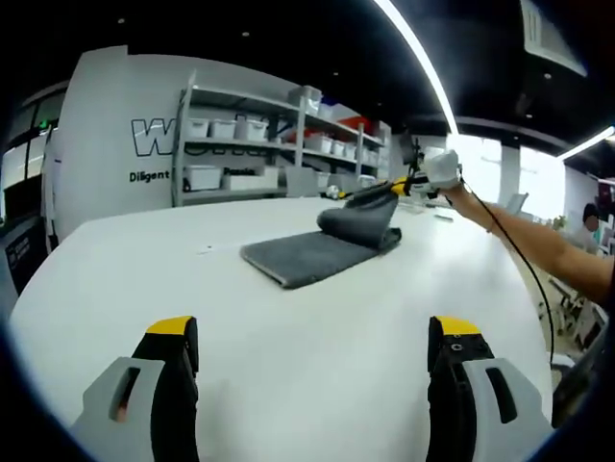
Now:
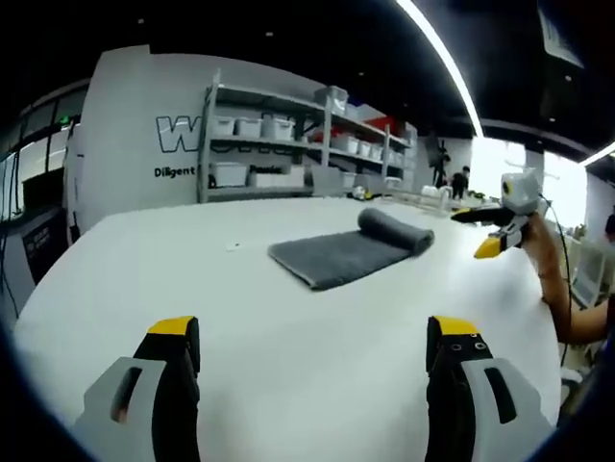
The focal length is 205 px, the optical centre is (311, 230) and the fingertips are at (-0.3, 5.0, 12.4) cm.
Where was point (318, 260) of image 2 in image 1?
[290, 260]
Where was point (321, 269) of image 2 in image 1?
[292, 269]
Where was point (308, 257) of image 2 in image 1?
[280, 257]
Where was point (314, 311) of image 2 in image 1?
[290, 310]
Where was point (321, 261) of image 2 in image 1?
[292, 260]
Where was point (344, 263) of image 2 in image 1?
[315, 261]
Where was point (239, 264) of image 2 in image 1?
[213, 266]
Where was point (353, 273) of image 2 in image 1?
[324, 271]
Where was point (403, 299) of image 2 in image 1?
[374, 296]
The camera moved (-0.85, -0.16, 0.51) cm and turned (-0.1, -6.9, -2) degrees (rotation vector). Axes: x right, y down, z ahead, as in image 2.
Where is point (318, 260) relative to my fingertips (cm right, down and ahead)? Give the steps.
In image 1: (290, 260)
Lens distortion: small
Without the rotation = (290, 260) rotated by (0.1, 6.9, 2) degrees = (314, 259)
Disparity in x = 314 - 318 = -4 px, too small to triangulate
Depth by eye: about 33.7 cm
Right of the camera = (x - centre x) * depth / focal length = (318 - 311) * 33.7 / 205 = 1.2 cm
Down from the camera = (y - centre y) * depth / focal length = (260 - 230) * 33.7 / 205 = 4.9 cm
From the fingertips = (right, down, depth) - fingertips = (1.2, 4.9, 33.7) - (-0.3, 5.0, 12.4) = (1.5, -0.1, 21.3) cm
Between the fingers? no
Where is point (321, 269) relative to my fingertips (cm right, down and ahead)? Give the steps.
In image 1: (292, 269)
Lens distortion: small
Without the rotation = (292, 269) rotated by (0.1, 6.9, 2) degrees = (315, 268)
Disparity in x = 315 - 321 = -6 px, too small to triangulate
Depth by eye: about 30.4 cm
Right of the camera = (x - centre x) * depth / focal length = (321 - 311) * 30.4 / 205 = 1.5 cm
Down from the camera = (y - centre y) * depth / focal length = (269 - 230) * 30.4 / 205 = 5.8 cm
From the fingertips = (right, down, depth) - fingertips = (1.5, 5.8, 30.4) - (-0.3, 5.0, 12.4) = (1.8, 0.8, 18.0) cm
Between the fingers? no
